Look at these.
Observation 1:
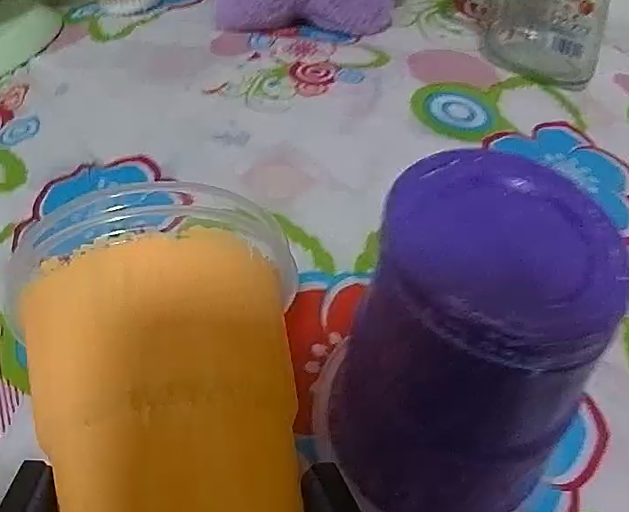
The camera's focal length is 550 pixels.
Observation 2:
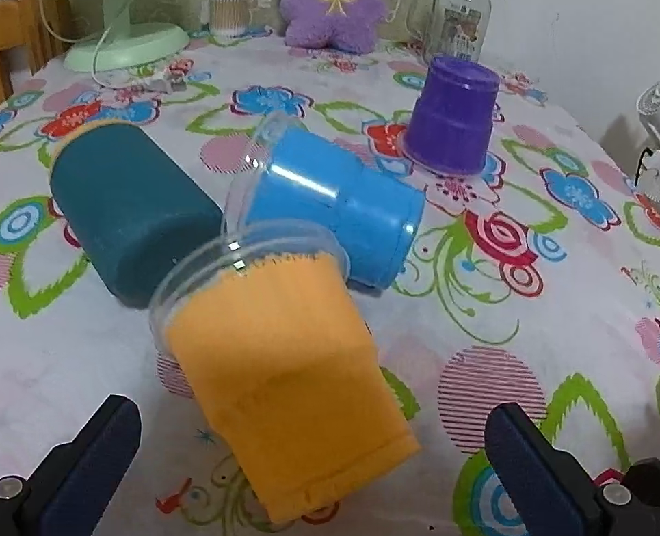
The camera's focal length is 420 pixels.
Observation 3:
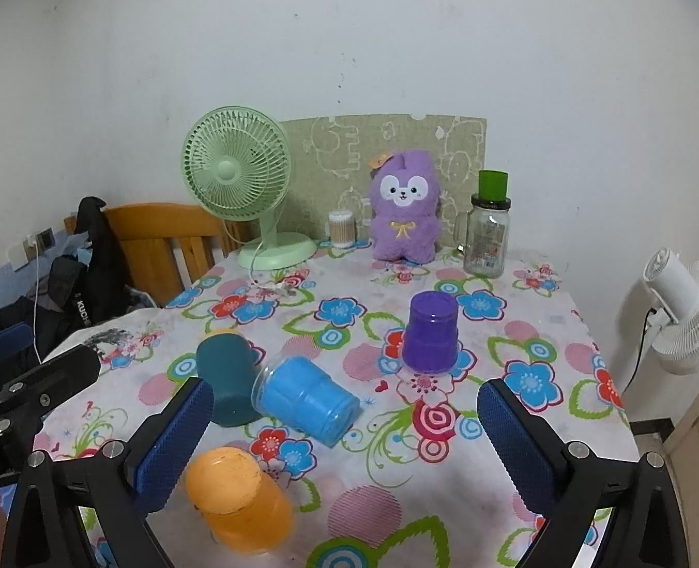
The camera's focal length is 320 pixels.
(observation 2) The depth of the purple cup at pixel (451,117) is 27 centimeters.
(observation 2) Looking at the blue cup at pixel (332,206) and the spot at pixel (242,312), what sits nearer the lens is the spot at pixel (242,312).
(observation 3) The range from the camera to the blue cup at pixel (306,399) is 26 centimeters.
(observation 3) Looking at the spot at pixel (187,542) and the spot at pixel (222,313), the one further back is the spot at pixel (222,313).
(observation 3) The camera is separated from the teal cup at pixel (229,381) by 28 centimeters.
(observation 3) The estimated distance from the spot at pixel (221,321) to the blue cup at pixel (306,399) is 27 centimeters.
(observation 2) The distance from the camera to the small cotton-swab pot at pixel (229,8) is 49 centimeters.
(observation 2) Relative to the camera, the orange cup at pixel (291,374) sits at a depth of 11 centimeters.
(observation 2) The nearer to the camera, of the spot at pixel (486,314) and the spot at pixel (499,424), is the spot at pixel (499,424).
